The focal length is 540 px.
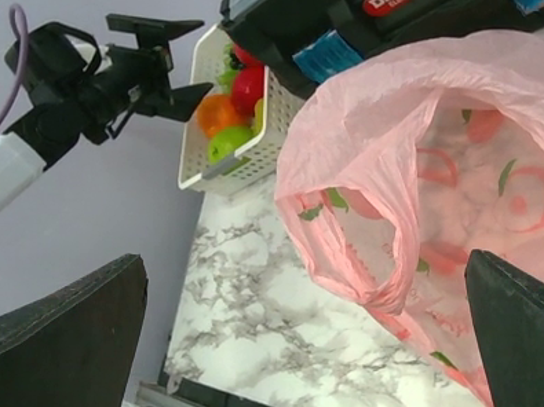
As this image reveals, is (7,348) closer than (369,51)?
Yes

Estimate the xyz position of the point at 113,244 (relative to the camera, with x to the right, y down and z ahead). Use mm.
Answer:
(-253, 65, 902)

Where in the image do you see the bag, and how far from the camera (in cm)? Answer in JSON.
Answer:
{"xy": [530, 193], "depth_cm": 46.1}

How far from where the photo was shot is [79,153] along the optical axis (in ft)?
2.89

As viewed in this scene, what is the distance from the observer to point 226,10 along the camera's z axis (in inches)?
22.88

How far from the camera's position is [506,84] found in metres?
0.31

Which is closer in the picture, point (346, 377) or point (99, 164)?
point (346, 377)

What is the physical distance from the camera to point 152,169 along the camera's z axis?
37.43 inches

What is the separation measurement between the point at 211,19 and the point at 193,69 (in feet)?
0.58

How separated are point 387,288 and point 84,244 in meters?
0.67

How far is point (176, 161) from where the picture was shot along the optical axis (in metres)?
0.98

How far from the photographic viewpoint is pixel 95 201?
89.1 centimetres

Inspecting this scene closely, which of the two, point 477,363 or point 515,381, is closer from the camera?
point 515,381

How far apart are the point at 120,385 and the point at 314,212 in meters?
0.28

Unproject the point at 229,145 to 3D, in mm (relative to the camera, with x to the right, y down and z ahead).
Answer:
(-60, -85, 790)

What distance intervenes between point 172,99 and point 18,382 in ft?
2.18

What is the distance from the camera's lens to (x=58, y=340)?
10.6 centimetres

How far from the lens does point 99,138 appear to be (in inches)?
26.24
